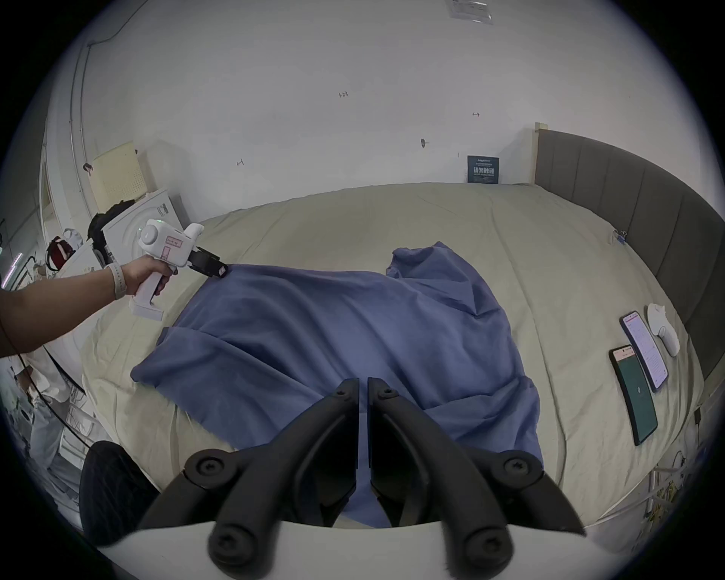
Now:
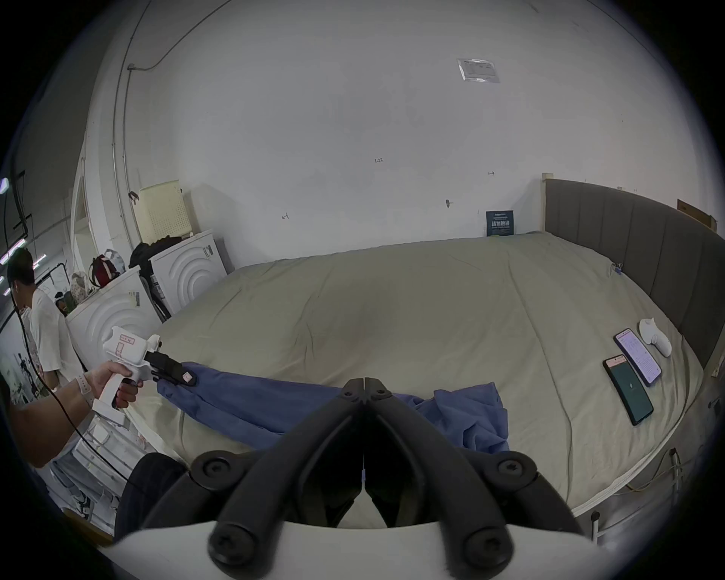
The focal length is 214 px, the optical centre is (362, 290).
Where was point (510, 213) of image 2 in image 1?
[495, 160]
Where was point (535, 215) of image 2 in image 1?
[524, 166]
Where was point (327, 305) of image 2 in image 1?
[265, 256]
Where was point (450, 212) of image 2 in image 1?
[427, 154]
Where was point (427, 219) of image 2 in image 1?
[399, 161]
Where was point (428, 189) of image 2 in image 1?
[401, 127]
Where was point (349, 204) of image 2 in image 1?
[309, 144]
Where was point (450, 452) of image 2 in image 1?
on the gripper
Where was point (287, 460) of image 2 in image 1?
on the gripper
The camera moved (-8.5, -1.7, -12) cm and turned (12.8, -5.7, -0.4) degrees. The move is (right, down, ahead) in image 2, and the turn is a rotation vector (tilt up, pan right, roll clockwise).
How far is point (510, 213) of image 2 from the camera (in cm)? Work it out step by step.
In image 1: (495, 160)
Lens distortion: too large to triangulate
Estimated depth ≈ 98.5 cm
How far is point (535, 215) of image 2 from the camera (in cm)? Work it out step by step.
In image 1: (524, 166)
Lens distortion: too large to triangulate
Estimated depth ≈ 94.2 cm
